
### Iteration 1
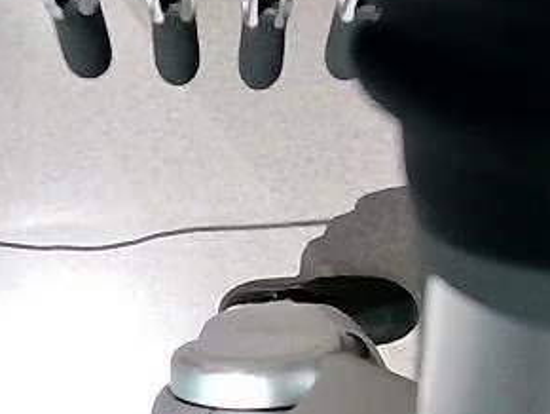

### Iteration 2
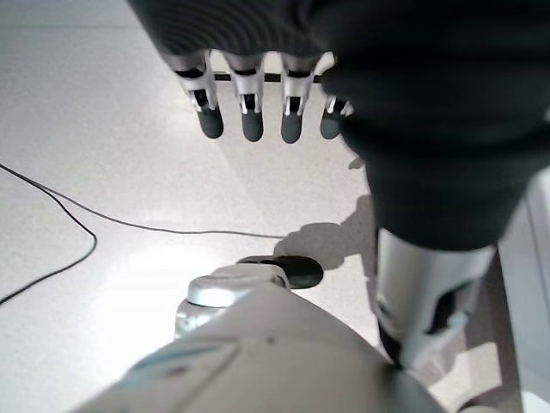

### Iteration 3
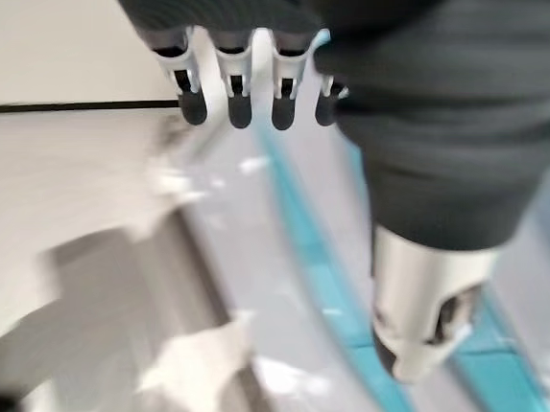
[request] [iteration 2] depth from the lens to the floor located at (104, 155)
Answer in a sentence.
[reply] From where the picture was taken, the floor located at (104, 155) is about 69.1 cm away.
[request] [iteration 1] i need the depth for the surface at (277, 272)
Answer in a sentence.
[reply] Along the camera's viewing axis, the surface at (277, 272) is 63.3 cm out.
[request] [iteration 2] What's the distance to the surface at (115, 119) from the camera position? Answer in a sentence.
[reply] Seen from the camera, the surface at (115, 119) lies at a depth of 71.3 cm.
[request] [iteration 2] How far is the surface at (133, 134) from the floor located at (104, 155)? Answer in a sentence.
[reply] The vector from the surface at (133, 134) to the floor located at (104, 155) has a length of 9.1 cm.
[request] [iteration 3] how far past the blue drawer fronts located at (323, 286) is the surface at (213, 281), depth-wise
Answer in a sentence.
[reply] The surface at (213, 281) is farther from the camera than the blue drawer fronts located at (323, 286) by 28.1 cm.
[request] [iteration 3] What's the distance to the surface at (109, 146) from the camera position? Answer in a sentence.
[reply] From where the picture was taken, the surface at (109, 146) is about 61.2 cm away.
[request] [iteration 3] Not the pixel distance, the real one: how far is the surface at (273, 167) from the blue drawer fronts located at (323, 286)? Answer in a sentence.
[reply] The vector from the surface at (273, 167) to the blue drawer fronts located at (323, 286) has a length of 15.3 cm.
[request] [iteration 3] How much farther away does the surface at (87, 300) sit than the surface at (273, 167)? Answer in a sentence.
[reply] The depth gap between the surface at (273, 167) and the farther surface at (87, 300) is 13.6 cm.
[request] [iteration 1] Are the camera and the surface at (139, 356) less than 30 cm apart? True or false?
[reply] false
